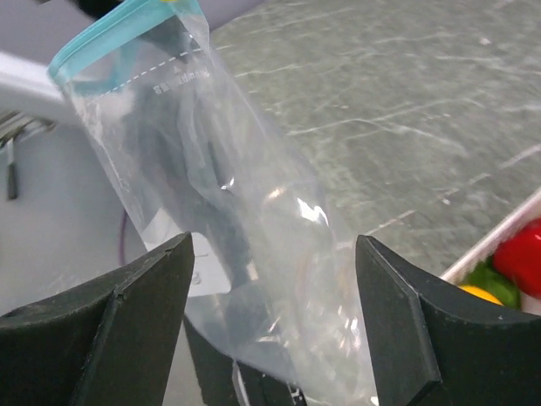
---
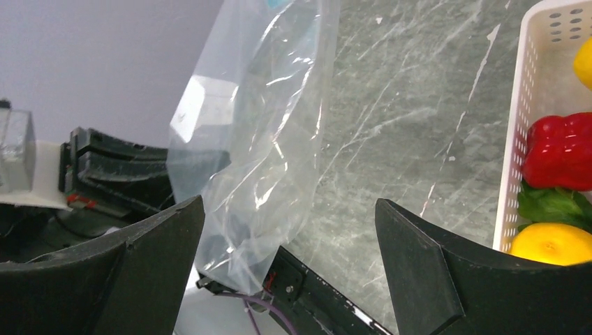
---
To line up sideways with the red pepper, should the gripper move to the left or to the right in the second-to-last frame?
right

